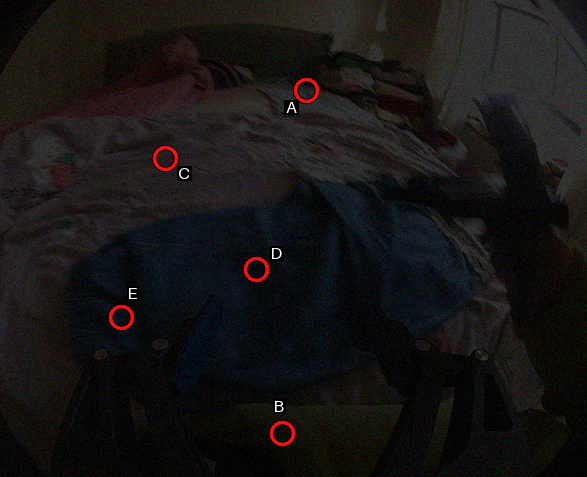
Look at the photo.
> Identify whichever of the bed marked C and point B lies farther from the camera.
the bed marked C
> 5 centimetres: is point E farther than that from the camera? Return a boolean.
true
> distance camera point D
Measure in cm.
19.3 centimetres
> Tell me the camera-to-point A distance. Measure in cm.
134.5 centimetres
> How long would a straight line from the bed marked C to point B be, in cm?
40.8 centimetres
